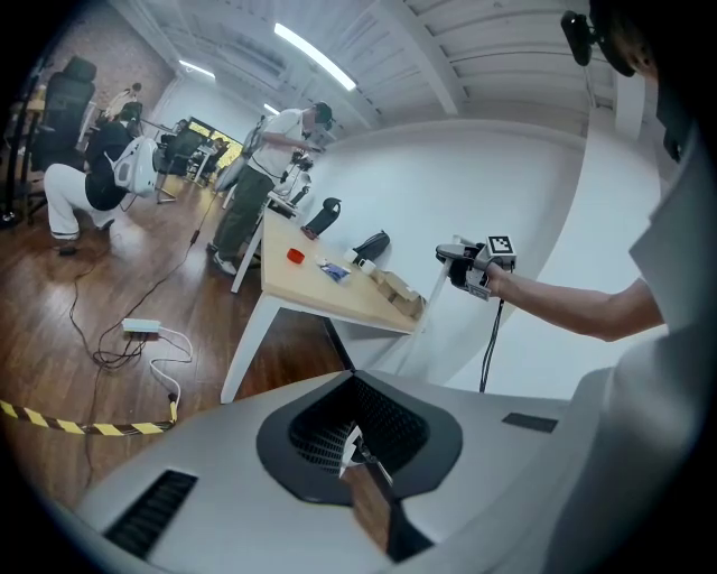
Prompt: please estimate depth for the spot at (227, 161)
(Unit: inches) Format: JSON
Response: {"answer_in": 142.5}

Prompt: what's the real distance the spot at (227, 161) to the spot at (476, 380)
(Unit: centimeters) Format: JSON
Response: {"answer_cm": 652.9}

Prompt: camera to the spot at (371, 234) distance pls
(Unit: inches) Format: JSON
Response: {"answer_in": 68.1}

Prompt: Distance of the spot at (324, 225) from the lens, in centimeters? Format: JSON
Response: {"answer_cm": 162.8}

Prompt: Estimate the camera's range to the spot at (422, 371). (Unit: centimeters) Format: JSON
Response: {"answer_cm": 97.2}

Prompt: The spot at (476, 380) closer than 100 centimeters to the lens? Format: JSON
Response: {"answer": true}

